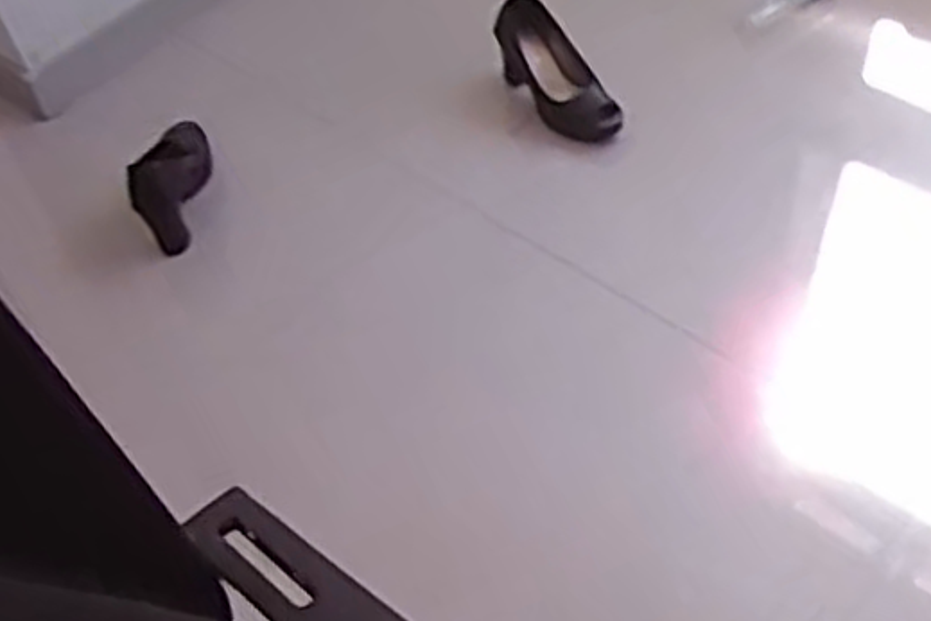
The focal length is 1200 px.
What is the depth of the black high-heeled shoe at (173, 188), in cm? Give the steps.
Edges: (200, 126), (160, 250)
Physical size across the view ≈ 18.8 cm
Apparent size = √((200 − 160)² + (250 − 126)²) = 130 px
Distance from the camera = focal length × physical size / apparent size = 1200 × 18.8 / 130 = 173.5 cm
